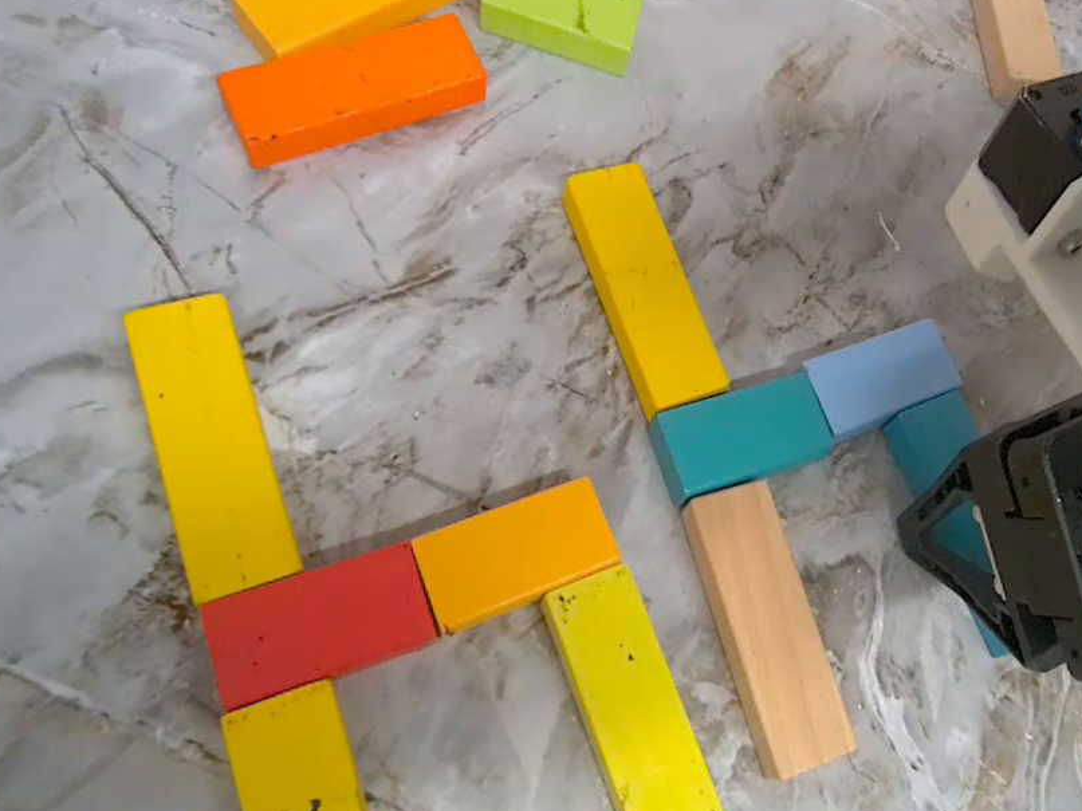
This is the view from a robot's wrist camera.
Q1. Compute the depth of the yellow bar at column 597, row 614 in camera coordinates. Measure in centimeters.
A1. 28.4 cm from the camera.

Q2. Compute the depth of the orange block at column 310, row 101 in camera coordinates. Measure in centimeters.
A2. 31.5 cm from the camera.

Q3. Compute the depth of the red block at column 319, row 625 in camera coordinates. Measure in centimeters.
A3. 26.2 cm from the camera.

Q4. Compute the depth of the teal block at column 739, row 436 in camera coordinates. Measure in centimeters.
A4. 31.5 cm from the camera.

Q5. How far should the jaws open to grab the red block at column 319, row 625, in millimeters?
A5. My estimate is 30 mm.

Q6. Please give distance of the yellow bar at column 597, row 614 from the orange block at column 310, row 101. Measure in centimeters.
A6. Around 19.5 cm, point to point.

